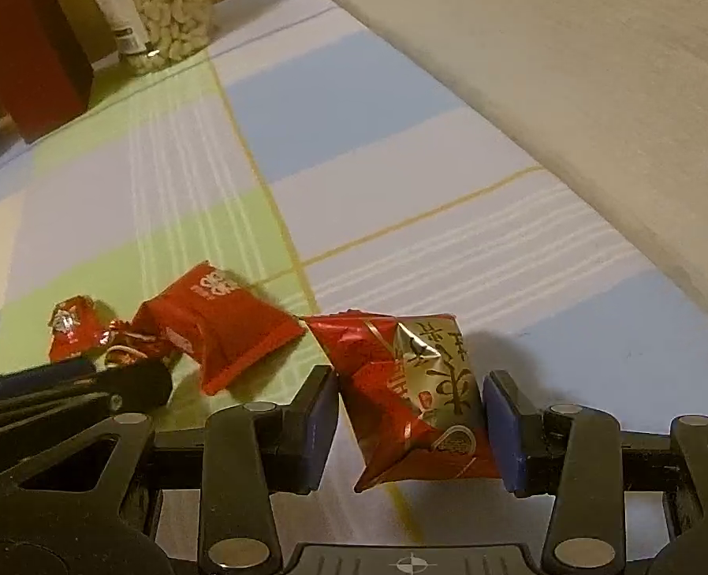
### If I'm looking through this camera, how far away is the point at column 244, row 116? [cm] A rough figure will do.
38cm.

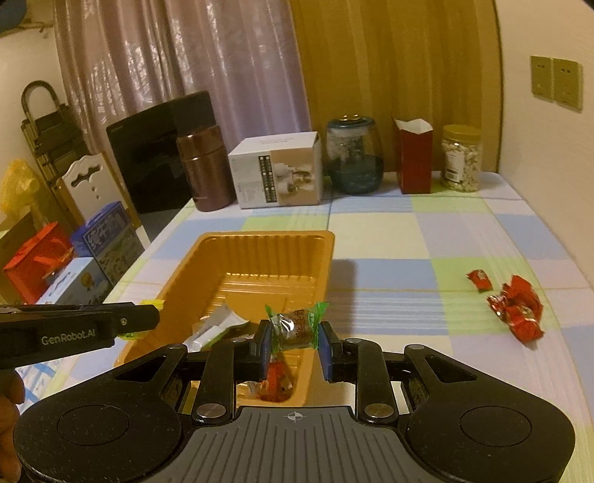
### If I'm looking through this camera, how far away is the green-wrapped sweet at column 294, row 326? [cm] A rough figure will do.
13cm.

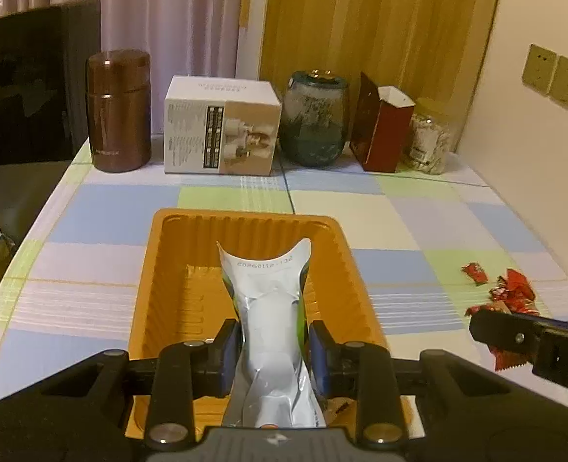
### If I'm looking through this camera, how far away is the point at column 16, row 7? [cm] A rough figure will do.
101cm.

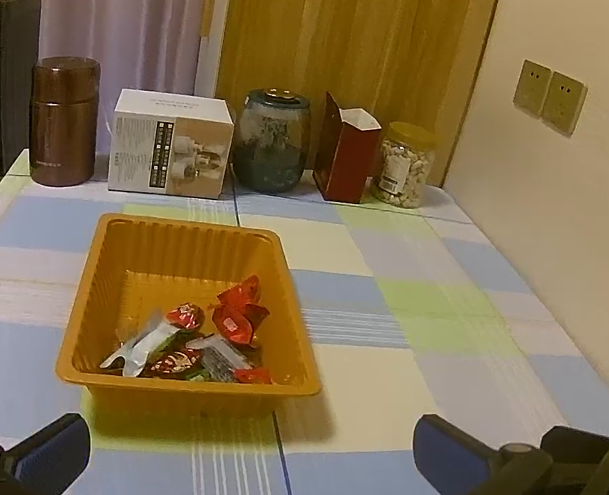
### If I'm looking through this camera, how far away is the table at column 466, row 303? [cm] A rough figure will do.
68cm.

